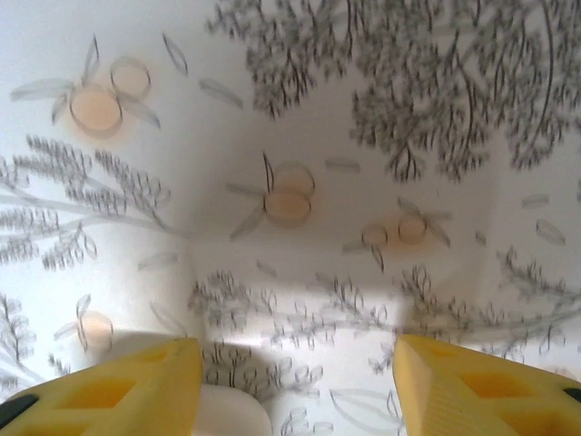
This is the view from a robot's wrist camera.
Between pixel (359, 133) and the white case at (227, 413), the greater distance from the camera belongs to the white case at (227, 413).
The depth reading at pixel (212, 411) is 0.10 m.
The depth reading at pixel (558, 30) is 0.07 m.
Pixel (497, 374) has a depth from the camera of 0.07 m.
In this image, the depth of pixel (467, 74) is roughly 0.07 m.
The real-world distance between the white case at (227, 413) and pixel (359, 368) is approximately 0.04 m.
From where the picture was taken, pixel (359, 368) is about 0.10 m away.
